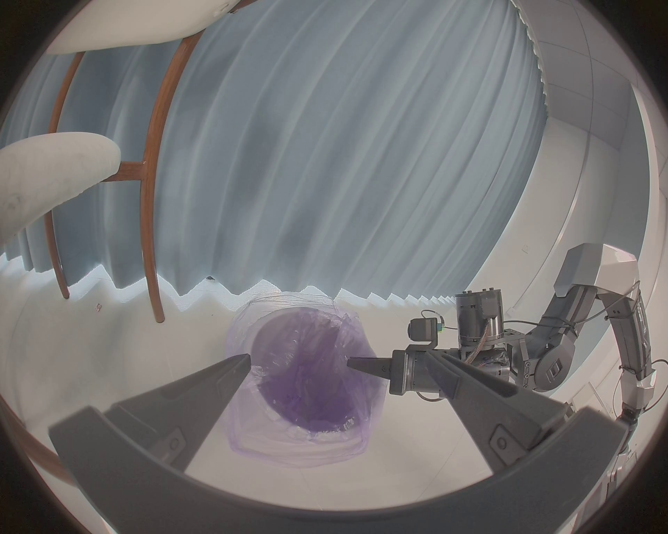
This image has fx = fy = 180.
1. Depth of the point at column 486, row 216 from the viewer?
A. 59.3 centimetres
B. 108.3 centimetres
B
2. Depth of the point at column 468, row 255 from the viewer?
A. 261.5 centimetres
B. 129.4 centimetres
B
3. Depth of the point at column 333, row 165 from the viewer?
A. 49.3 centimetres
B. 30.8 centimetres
A
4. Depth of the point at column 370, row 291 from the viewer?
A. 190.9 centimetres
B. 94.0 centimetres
B
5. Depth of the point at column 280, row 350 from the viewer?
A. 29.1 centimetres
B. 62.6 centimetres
A
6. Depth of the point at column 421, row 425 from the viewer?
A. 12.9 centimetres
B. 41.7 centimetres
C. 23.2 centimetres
B
